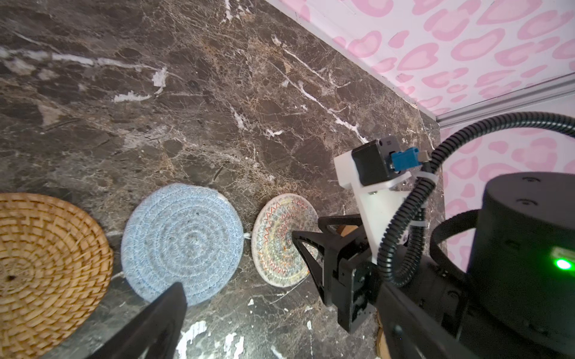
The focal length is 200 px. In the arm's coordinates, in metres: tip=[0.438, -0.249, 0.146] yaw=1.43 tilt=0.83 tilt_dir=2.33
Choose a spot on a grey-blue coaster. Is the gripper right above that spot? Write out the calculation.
Grey-blue coaster: at (182, 239)
Spot straight below the gripper: (205, 252)
Error right in the picture ≈ -0.021 m
Error up in the picture ≈ 0.013 m
Picture right, in the arm's axes = (cos(yaw), sin(yaw)) = (cos(1.43), sin(1.43)) = (0.140, 0.990)
Picture up, in the arm's axes = (-sin(yaw), cos(yaw)) = (-0.990, 0.140)
Move = error right · picture right + error up · picture up = -0.021 · (0.140, 0.990) + 0.013 · (-0.990, 0.140) = (-0.016, -0.019) m
Target = tip + move = (0.438, -0.249) + (-0.016, -0.019) = (0.422, -0.268) m
Length of the move = √((-0.016)² + (-0.019)²) = 0.025 m
Lined up (within 0.02 m)? 0.025 ≥ 0.02, so no
